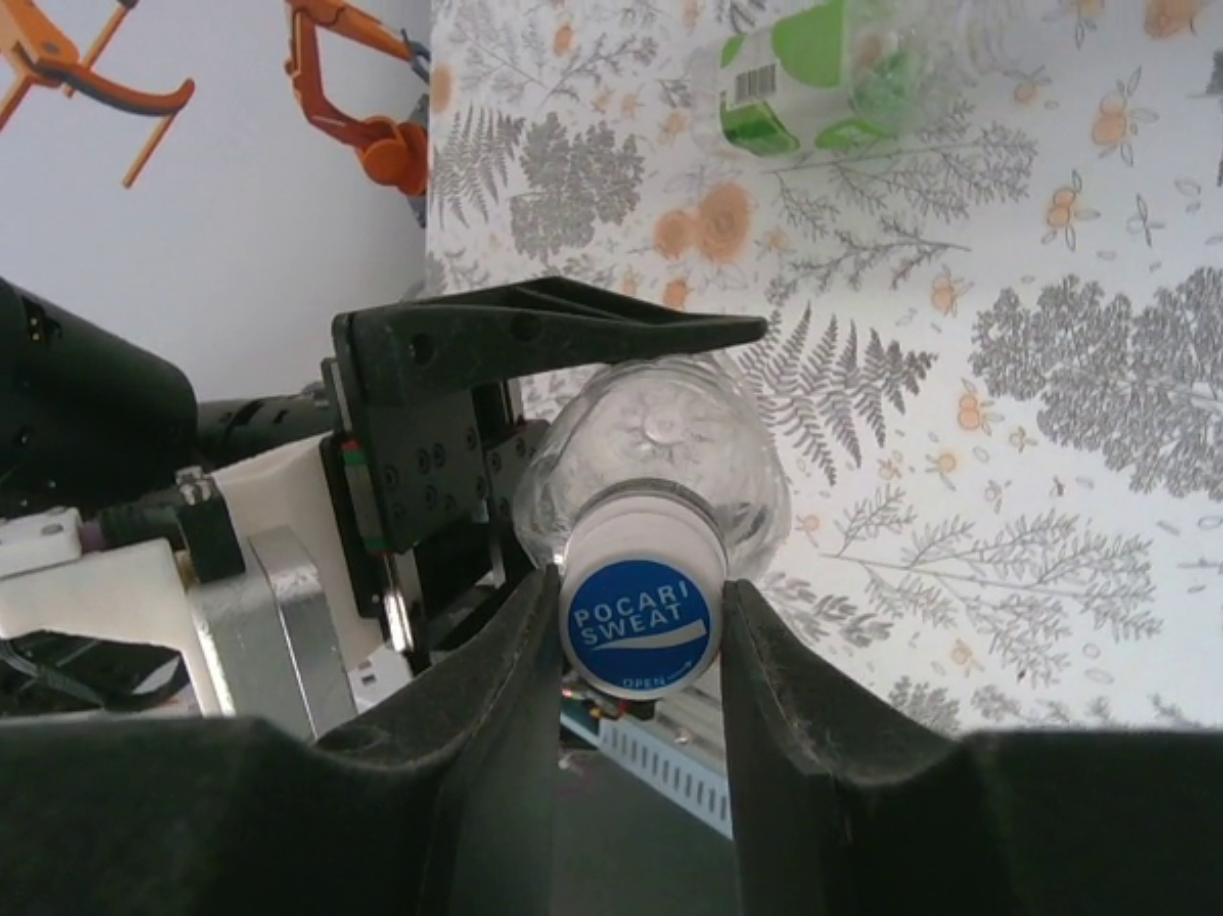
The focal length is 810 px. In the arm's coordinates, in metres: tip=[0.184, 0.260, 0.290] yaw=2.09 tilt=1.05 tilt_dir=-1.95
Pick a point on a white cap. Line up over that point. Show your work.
White cap: at (637, 616)
Where the gripper would land: (1141, 481)
Gap right in the picture ≈ 0.010 m, ignoring height (the point only appears left of the landing spot because of the viewpoint)
Gap up in the picture ≈ -0.001 m
Picture right, in the arm's axes = (cos(yaw), sin(yaw)) = (cos(2.09), sin(2.09)) = (-0.496, 0.868)
Picture up, in the arm's axes = (-sin(yaw), cos(yaw)) = (-0.868, -0.496)
Move = gap right * picture right + gap up * picture up = 0.010 * (-0.496, 0.868) + (-0.001) * (-0.868, -0.496) = (-0.004, 0.009) m
Target = tip + move = (0.184, 0.260) + (-0.004, 0.009) = (0.180, 0.269) m
Distance to move = sqrt((-0.004)^2 + 0.009^2) = 0.010 m
Lined up before the move (within 0.02 m)? 0.010 < 0.02, so yes
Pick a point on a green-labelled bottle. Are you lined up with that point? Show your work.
Green-labelled bottle: at (817, 70)
Where the gripper would land: (1141, 481)
Gap right in the picture ≈ -0.126 m
Gap up in the picture ≈ 0.180 m
Picture right, in the arm's axes = (cos(yaw), sin(yaw)) = (cos(2.09), sin(2.09)) = (-0.496, 0.868)
Picture up, in the arm's axes = (-sin(yaw), cos(yaw)) = (-0.868, -0.496)
Move = gap right * picture right + gap up * picture up = -0.126 * (-0.496, 0.868) + 0.180 * (-0.868, -0.496) = (-0.094, -0.199) m
Target = tip + move = (0.184, 0.260) + (-0.094, -0.199) = (0.090, 0.061) m
Distance to move = sqrt((-0.094)^2 + (-0.199)^2) = 0.220 m
Lined up (within 0.02 m)? 0.220 >= 0.02, so no
